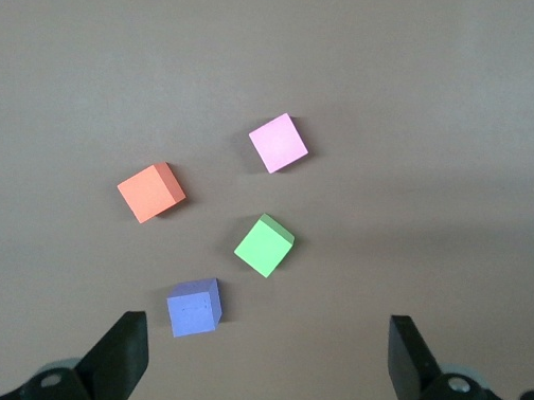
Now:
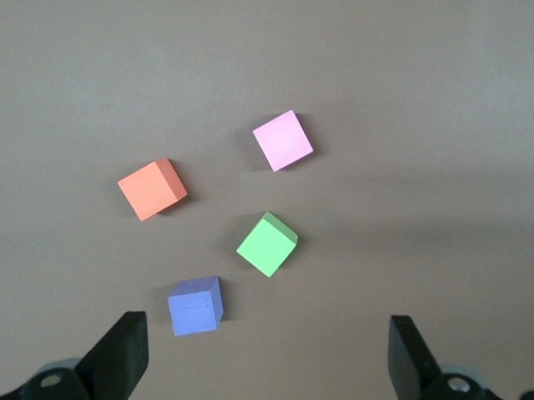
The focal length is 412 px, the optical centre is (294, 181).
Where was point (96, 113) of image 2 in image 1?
[97, 119]
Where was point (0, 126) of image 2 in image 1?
[3, 132]
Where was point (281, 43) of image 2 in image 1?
[276, 49]
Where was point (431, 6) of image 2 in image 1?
[422, 11]
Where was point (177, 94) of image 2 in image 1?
[175, 99]
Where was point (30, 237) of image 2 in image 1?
[31, 241]
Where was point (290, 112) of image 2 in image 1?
[285, 115]
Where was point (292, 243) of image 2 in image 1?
[289, 244]
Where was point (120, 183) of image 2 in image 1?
[119, 187]
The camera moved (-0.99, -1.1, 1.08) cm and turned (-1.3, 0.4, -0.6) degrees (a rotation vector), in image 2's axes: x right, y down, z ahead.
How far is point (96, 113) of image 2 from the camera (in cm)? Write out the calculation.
In image 1: (97, 119)
Lens distortion: small
Corrected for the turn = (97, 119) rotated by (1.3, -0.4, 0.6) degrees = (93, 107)
Shift in y = 107 − 113 = -6 px, too small to triangulate
Depth by eye ≈ 60.3 cm
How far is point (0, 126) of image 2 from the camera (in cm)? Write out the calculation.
In image 1: (3, 132)
Lens distortion: small
Corrected for the turn = (3, 132) rotated by (1.3, -0.4, 0.6) degrees = (-2, 119)
Shift in y = 119 − 126 = -7 px, too small to triangulate
Depth by eye ≈ 60.4 cm
